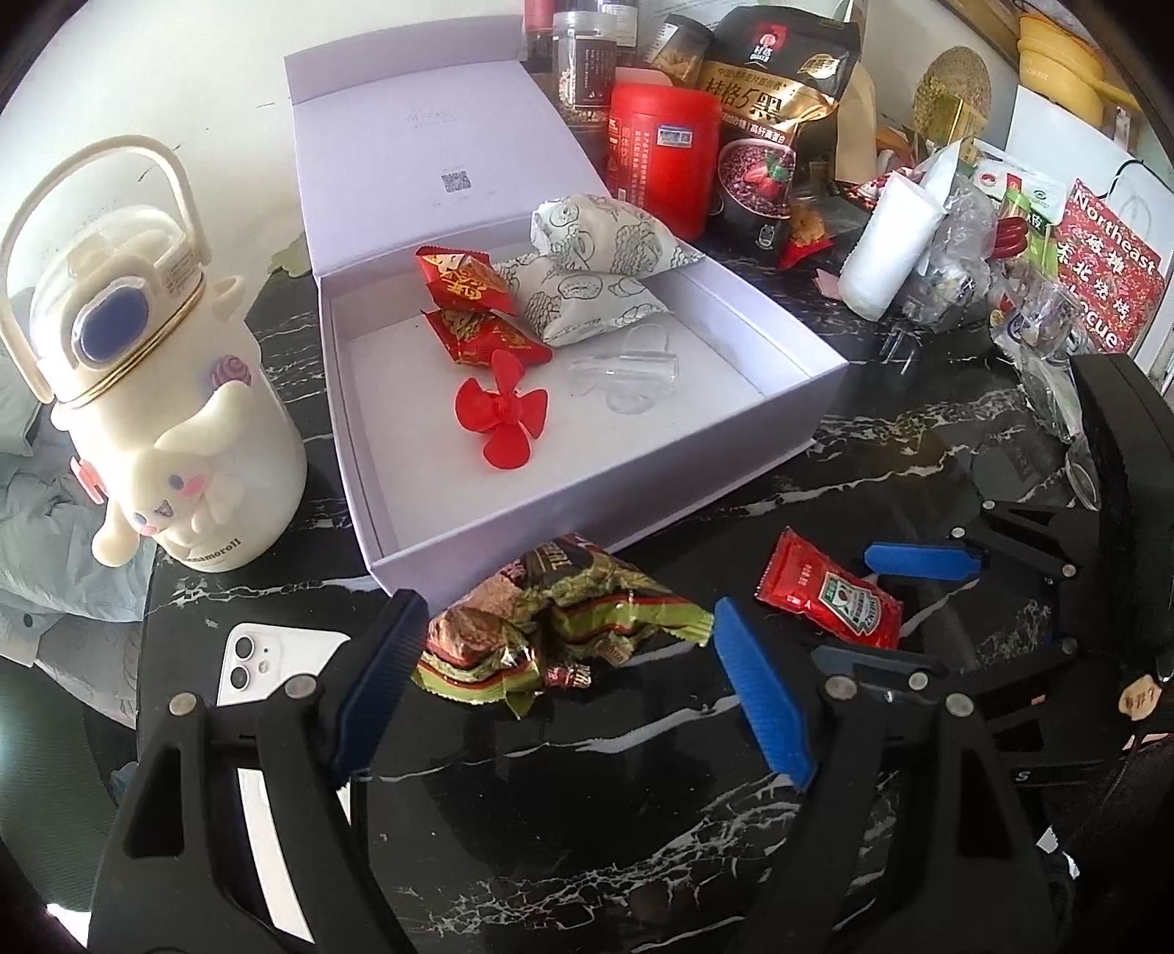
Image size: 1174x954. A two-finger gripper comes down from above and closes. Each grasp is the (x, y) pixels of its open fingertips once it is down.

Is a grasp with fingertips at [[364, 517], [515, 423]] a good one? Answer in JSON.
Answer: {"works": false, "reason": "finger_hits_object"}

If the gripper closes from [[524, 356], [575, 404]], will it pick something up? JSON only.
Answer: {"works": false, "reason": "misses"}

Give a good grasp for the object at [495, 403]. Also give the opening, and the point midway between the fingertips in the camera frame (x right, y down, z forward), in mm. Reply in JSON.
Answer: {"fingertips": [[445, 486], [555, 373]], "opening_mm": 88, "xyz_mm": [-33, -23, 216]}

